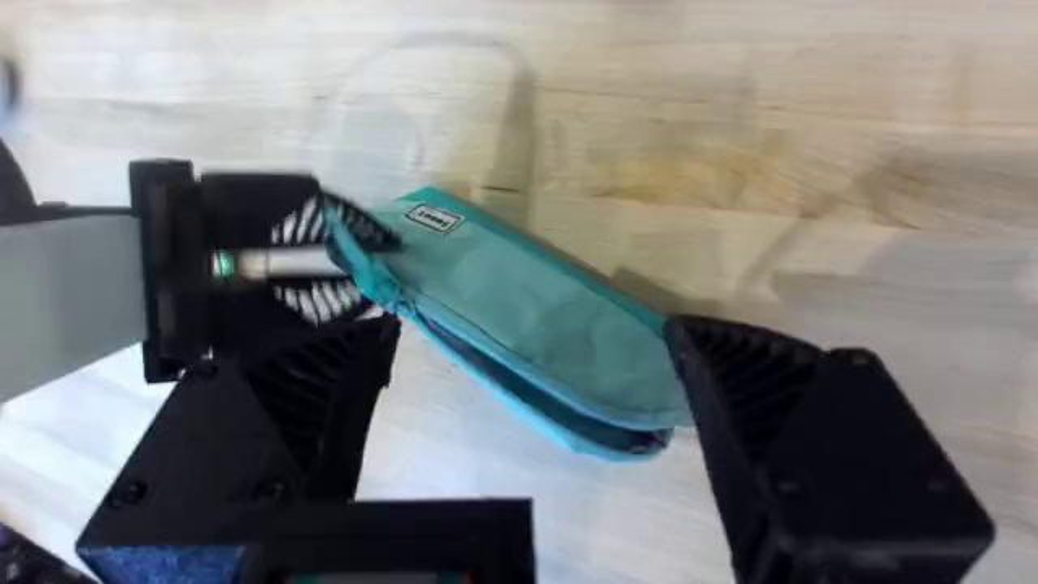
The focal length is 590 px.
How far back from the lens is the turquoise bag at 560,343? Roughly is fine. around 30 centimetres
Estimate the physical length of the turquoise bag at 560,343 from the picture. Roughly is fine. around 21 centimetres
